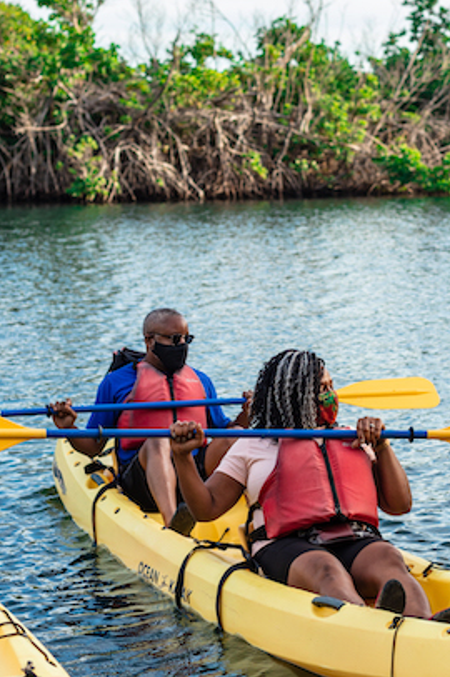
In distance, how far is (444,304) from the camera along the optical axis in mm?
15000

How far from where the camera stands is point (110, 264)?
756 inches

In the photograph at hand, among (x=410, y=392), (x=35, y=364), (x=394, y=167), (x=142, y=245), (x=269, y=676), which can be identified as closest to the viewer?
(x=269, y=676)

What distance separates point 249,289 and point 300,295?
0.96 metres

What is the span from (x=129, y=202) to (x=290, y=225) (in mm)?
9981

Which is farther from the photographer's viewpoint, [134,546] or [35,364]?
[35,364]

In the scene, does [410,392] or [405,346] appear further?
[405,346]

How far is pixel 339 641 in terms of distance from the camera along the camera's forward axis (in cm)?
420

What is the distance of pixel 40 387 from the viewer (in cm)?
1008

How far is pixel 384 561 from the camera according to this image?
14.3 ft

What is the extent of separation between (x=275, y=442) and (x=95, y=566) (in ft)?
6.24

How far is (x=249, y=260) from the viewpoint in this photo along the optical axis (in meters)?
19.6

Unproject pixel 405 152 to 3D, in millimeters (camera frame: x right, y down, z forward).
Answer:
(5809, -5975, 36217)

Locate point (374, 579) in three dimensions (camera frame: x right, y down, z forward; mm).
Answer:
(573, 924, 4384)

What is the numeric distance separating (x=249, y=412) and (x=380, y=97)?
3480 centimetres

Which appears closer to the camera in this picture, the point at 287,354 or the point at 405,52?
the point at 287,354

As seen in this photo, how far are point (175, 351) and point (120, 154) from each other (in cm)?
2954

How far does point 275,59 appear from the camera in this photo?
121 feet

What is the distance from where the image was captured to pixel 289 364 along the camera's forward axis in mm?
4596

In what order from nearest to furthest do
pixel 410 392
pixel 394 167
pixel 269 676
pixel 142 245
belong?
pixel 269 676 < pixel 410 392 < pixel 142 245 < pixel 394 167

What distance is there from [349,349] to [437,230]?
13.9 m

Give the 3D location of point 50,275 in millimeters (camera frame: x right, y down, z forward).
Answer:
(-2697, -975, 17834)

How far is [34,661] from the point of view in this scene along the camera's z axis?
155 inches
